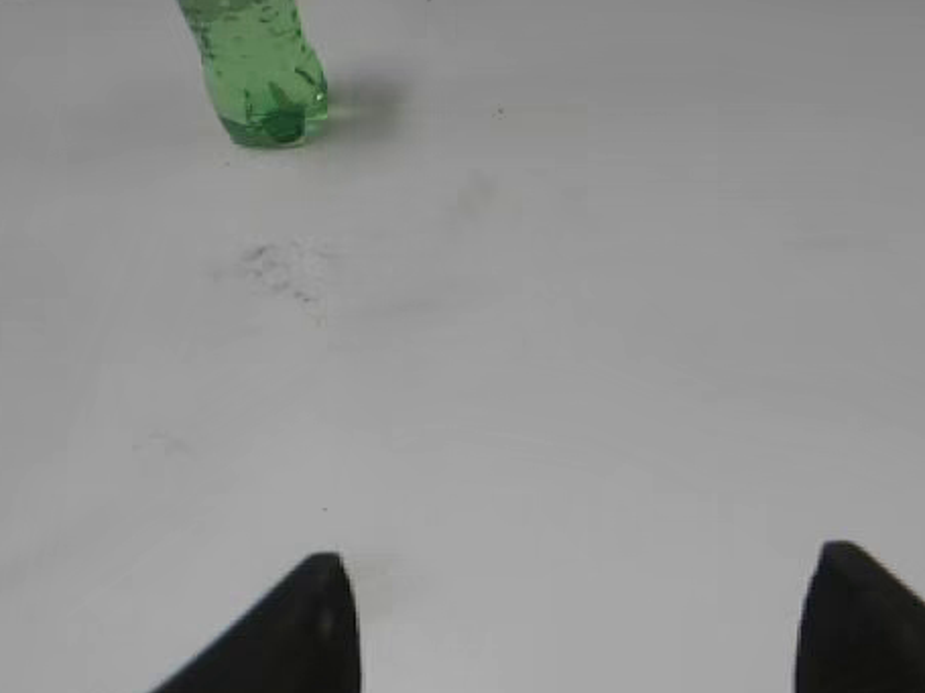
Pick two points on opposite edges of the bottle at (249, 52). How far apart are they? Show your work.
Physical size ≈ 5.2 cm
Endpoints: (203, 68), (304, 35)
Size in pixels = √((304 - 203)² + (68 - 35)²) = 106 px
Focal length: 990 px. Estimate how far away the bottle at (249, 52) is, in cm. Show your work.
Distance from the camera = focal length × physical size / size in pixels = 990 × 5.2 / 106 = 48.6 cm
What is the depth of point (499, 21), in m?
0.597
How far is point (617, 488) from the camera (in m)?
0.399
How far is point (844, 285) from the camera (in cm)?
46.1
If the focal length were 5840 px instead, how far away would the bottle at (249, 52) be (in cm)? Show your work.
Distance from the camera = focal length × physical size / size in pixels = 5840 × 5.2 / 106 = 286.5 cm
